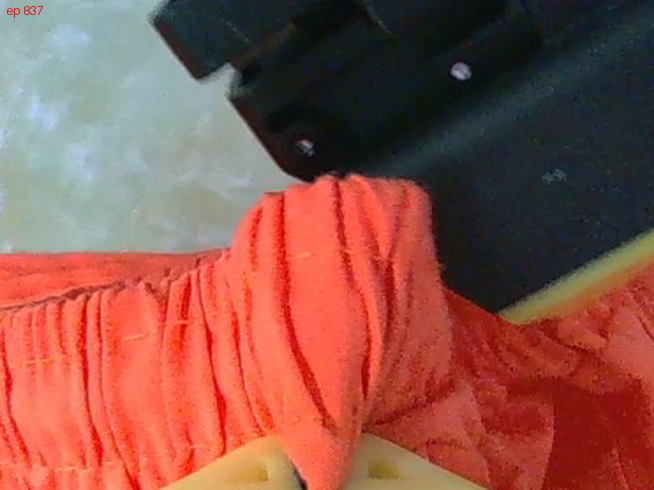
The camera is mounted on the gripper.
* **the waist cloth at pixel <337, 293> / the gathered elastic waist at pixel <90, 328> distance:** 46 millimetres
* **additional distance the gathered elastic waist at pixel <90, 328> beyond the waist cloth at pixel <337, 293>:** 24 millimetres
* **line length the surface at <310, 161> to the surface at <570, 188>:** 40 millimetres
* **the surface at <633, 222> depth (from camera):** 111 millimetres
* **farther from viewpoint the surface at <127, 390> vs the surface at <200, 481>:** the surface at <127, 390>
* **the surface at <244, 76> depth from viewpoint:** 102 millimetres
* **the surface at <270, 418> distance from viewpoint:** 88 millimetres
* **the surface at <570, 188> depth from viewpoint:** 106 millimetres
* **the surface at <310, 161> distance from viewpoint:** 108 millimetres
